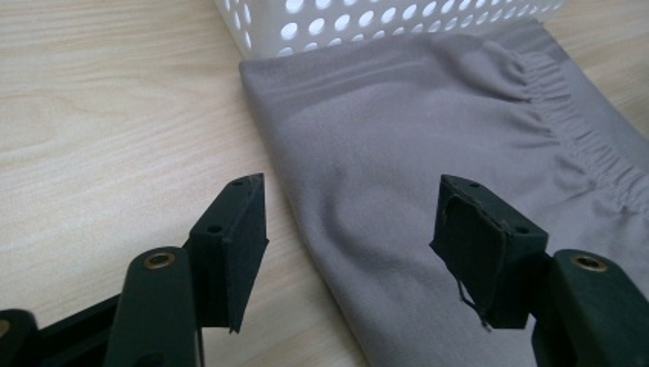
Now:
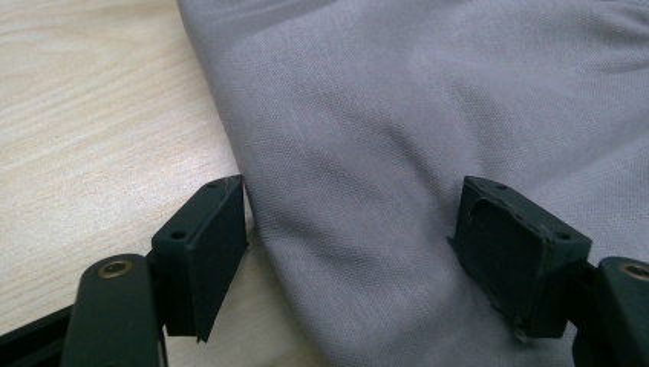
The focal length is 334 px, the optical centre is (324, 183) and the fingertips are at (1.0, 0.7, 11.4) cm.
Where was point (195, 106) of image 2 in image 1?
[248, 146]
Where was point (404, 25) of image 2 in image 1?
[397, 106]
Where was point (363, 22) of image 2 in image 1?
[372, 103]
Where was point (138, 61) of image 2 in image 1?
[204, 109]
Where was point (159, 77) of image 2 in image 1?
[221, 122]
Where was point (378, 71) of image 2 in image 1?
[382, 134]
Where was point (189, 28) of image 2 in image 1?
[251, 95]
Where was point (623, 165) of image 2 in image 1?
[525, 206]
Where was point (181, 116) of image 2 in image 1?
[239, 153]
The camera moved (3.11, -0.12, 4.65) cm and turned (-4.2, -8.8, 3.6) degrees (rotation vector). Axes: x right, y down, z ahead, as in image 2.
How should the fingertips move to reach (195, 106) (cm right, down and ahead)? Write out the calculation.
In image 1: (248, 146)
Lens distortion: small
With the camera's turn undone = (248, 146) rotated by (4.2, 8.8, -3.6) degrees = (297, 125)
Disparity in x = 297 − 195 = 102 px
Pixels from centre = 297 − 324 = -27 px
Depth = (focal length × move right − pixels from centre × move ahead) ÷ disparity = (334 × 3.11 − (-27) × 4.65) ÷ 102 = (1038.74 − (-125.55)) ÷ 102 = 1164.29 ÷ 102 = 11.4 cm
Right of the camera = (x − centre x) × depth ÷ focal length = (195 − 324) × 11.4 ÷ 334 = -4.4 cm
Down from the camera = (y − centre y) × depth ÷ focal length = (106 − 183) × 11.4 ÷ 334 = -2.6 cm
From the fingertips = (right, down, depth) − fingertips = (-4.4, -2.6, 11.4) − (1.0, 0.7, 11.4) = (-5.4, -3.3, 0.0) cm
If I closed now, would that point be between the fingertips? no
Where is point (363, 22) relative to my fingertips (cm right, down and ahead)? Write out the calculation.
In image 1: (372, 103)
Lens distortion: small
With the camera's turn undone = (372, 103) rotated by (4.2, 8.8, -3.6) degrees = (421, 69)
Disparity in x = 421 − 363 = 58 px
Pixels from centre = 421 − 324 = 97 px
Depth = (focal length × move right − pixels from centre × move ahead) ÷ disparity = (334 × 3.11 − 97 × 4.65) ÷ 58 = (1038.74 − 451.05) ÷ 58 = 587.69 ÷ 58 = 10.1 cm
Right of the camera = (x − centre x) × depth ÷ focal length = (363 − 324) × 10.1 ÷ 334 = 1.2 cm
Down from the camera = (y − centre y) × depth ÷ focal length = (22 − 183) × 10.1 ÷ 334 = -4.9 cm
From the fingertips = (right, down, depth) − fingertips = (1.2, -4.9, 10.1) − (1.0, 0.7, 11.4) = (0.2, -5.6, -1.3) cm
If I closed now, would that point be between the fingertips? no
